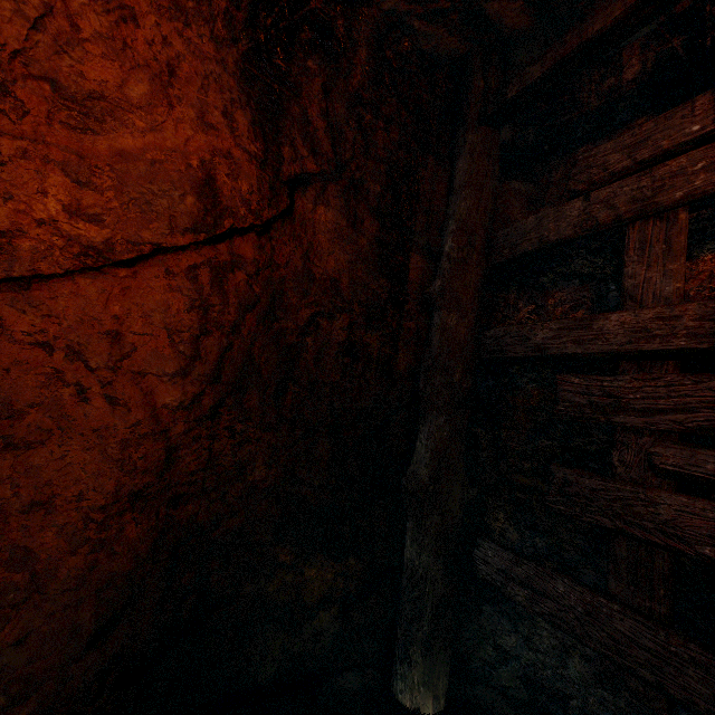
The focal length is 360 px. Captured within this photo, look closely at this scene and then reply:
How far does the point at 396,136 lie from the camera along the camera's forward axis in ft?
9.05

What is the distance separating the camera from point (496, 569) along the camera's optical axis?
6.85 ft

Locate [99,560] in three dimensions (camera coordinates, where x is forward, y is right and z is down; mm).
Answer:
(1466, -1056, 831)

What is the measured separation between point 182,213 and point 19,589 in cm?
167

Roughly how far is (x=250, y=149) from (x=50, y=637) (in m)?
2.38

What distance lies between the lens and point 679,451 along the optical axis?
1.49m

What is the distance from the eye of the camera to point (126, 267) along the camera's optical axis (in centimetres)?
161

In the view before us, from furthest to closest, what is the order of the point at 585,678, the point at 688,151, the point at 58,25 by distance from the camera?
the point at 585,678
the point at 688,151
the point at 58,25

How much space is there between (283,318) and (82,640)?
5.58 ft

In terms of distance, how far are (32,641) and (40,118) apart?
2.03 m

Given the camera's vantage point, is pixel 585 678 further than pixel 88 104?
Yes

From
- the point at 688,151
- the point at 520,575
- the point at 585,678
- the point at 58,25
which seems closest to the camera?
the point at 58,25

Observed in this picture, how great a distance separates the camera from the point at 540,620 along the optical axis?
2.42 meters

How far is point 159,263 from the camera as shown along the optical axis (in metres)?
1.66

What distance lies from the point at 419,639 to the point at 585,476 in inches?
57.6

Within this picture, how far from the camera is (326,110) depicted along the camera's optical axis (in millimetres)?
2459

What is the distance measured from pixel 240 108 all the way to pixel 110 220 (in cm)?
99

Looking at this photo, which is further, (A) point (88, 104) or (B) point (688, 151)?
(B) point (688, 151)

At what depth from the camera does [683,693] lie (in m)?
1.34

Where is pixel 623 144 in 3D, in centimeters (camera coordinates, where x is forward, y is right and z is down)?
(188, 140, -112)

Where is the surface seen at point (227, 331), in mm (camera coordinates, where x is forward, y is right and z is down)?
(1884, -686, -138)

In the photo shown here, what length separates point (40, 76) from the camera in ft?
4.78
